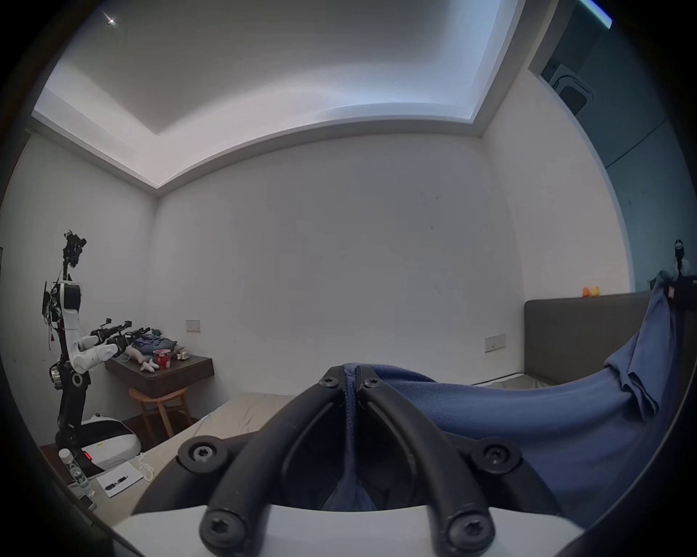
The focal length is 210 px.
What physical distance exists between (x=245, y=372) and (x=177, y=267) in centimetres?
107.7

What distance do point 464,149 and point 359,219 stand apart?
1.059m

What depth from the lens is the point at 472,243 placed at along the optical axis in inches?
46.15

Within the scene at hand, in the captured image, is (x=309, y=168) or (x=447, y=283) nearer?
(x=447, y=283)

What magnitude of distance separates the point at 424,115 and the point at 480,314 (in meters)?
1.490

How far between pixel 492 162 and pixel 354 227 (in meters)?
1.266

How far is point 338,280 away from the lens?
123.2 centimetres

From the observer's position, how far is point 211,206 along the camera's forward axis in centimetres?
140.5

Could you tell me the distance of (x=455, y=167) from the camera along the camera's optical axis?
1.238 m

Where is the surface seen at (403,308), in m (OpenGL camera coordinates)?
(0.323, -0.168, -1.176)

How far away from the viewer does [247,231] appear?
1.334 m

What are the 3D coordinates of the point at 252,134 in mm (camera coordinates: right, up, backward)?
(-808, 1221, -1332)

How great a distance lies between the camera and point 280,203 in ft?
4.370

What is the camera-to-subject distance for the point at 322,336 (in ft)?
3.946

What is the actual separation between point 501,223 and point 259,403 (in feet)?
6.572

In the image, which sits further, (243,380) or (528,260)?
(243,380)

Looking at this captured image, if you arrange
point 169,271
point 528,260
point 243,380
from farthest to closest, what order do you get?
point 169,271 > point 243,380 > point 528,260

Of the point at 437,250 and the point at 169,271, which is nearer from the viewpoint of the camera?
the point at 437,250

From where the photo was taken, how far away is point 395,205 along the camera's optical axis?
49.21 inches

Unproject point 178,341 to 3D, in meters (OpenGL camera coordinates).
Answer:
(-1.439, -0.525, -1.311)

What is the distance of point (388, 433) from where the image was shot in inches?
2.40

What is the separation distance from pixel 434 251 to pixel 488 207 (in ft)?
1.845

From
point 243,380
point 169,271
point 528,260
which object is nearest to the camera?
point 528,260
